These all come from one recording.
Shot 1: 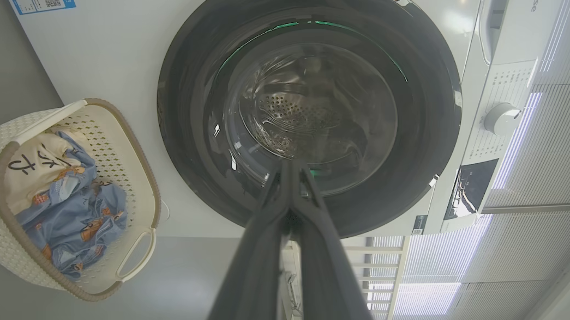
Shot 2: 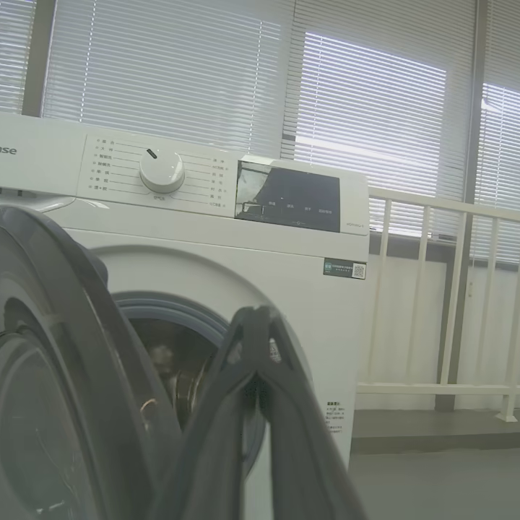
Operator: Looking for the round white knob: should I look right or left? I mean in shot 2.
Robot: left
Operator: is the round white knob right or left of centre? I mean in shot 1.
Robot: right
